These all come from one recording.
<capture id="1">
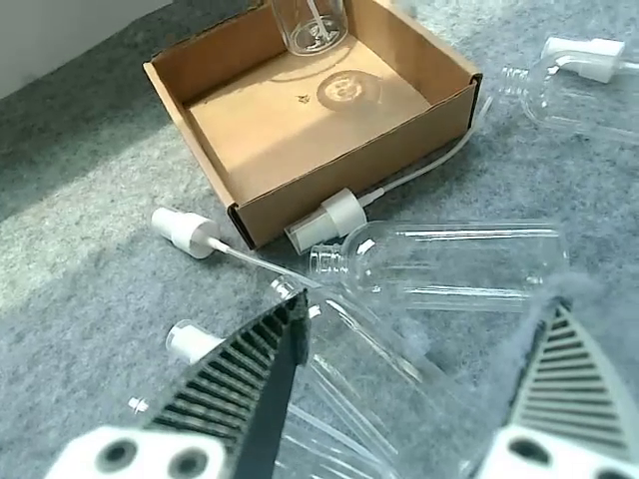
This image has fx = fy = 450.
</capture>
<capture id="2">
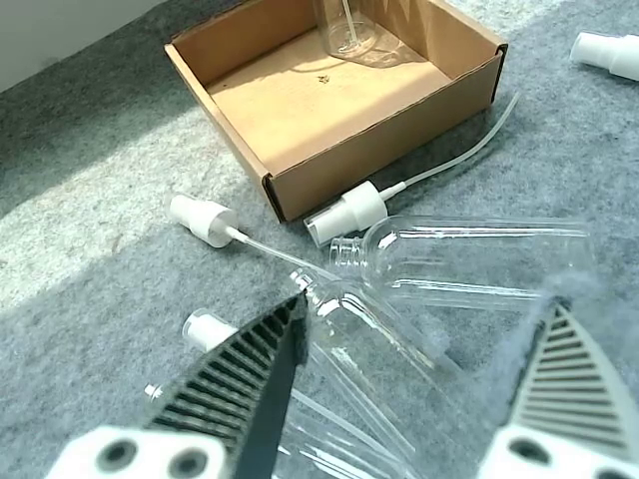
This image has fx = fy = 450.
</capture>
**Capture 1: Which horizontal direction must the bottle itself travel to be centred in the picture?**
left

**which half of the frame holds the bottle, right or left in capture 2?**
right

